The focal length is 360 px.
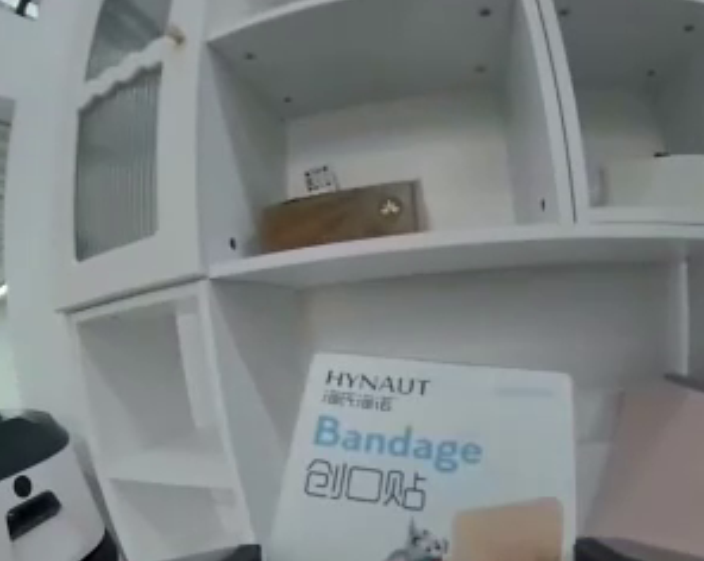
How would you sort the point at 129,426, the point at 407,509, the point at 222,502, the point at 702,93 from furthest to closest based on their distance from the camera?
the point at 222,502
the point at 129,426
the point at 702,93
the point at 407,509

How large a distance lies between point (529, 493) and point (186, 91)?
55.1 centimetres

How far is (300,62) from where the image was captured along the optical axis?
543mm

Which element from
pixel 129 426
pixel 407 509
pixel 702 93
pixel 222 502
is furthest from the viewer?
pixel 222 502

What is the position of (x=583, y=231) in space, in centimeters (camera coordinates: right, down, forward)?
(22.6, -6.0, 32.0)

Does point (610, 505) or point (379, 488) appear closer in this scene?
point (379, 488)

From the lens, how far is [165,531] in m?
0.54

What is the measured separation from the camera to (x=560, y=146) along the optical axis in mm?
336

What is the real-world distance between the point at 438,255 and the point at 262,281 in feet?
0.81

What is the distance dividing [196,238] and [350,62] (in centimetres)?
35.4

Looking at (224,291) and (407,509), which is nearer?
(407,509)

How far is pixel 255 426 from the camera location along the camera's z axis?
0.46 m

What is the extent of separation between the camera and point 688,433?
304 millimetres

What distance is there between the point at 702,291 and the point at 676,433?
0.858ft

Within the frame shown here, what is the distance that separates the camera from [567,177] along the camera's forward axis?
1.083 feet

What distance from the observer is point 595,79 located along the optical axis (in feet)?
1.70

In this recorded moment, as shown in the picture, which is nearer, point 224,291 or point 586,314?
point 224,291

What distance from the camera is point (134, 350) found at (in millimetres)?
600

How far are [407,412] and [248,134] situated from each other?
1.893 feet

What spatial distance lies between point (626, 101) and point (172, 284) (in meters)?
0.77

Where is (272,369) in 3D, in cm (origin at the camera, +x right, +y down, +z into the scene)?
(-12.2, 12.9, 52.9)

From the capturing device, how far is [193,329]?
2.367 feet

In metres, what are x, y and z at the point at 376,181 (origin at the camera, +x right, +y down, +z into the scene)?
(0.041, -0.173, 0.643)
